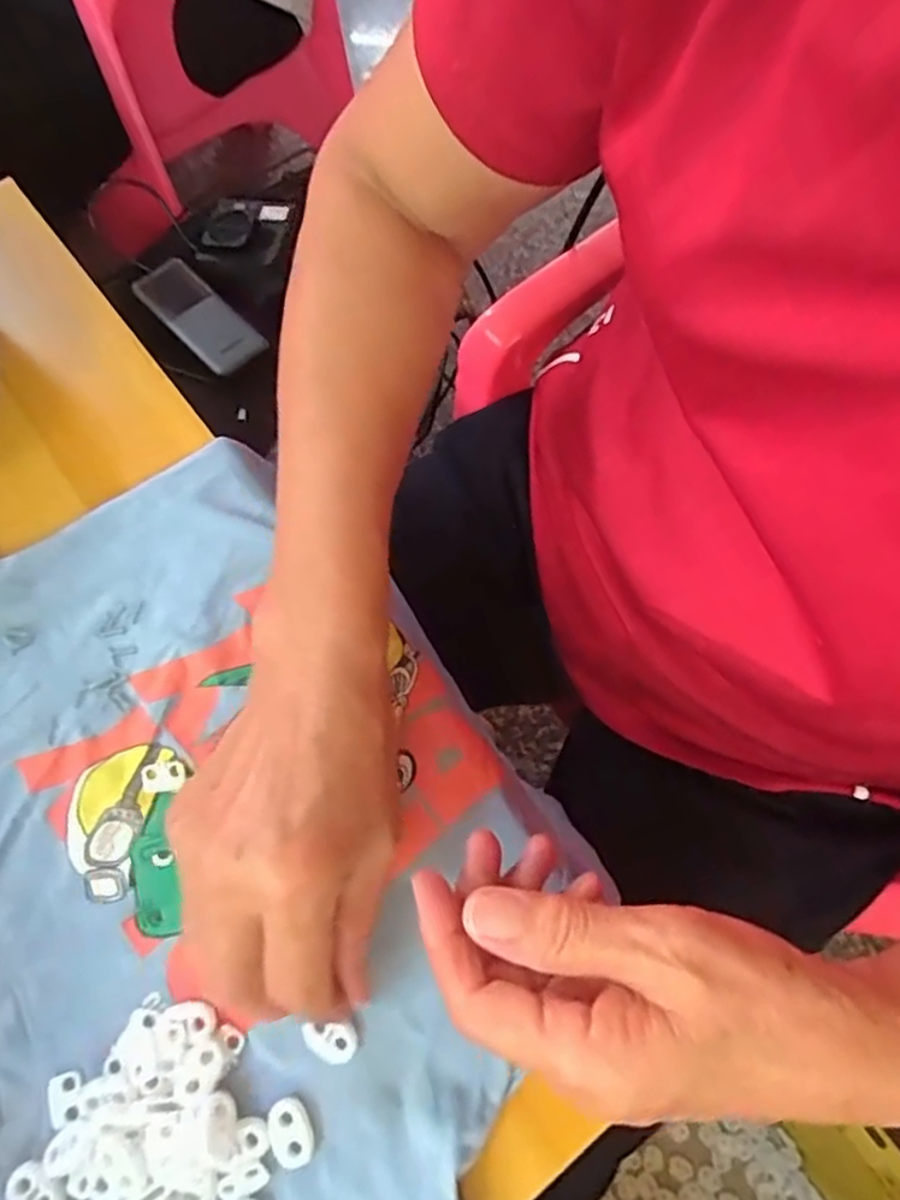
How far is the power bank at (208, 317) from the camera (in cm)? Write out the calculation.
Endpoints: (152, 270), (247, 364)
True size ≈ 11.4 cm
Apparent size = √((247 − 152)² + (364 − 270)²) = 134 px
Focal length ≈ 730 px
Distance = focal length × true size ÷ apparent size = 730 × 11.4 ÷ 134 = 62.1 cm
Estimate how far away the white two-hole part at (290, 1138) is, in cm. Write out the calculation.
Endpoints: (283, 1098), (299, 1168)
True size ≈ 2.8 cm
Apparent size = √((299 − 283)² + (1168 − 1098)²) = 72 px
Distance = focal length × true size ÷ apparent size = 730 × 2.8 ÷ 72 = 28.4 cm
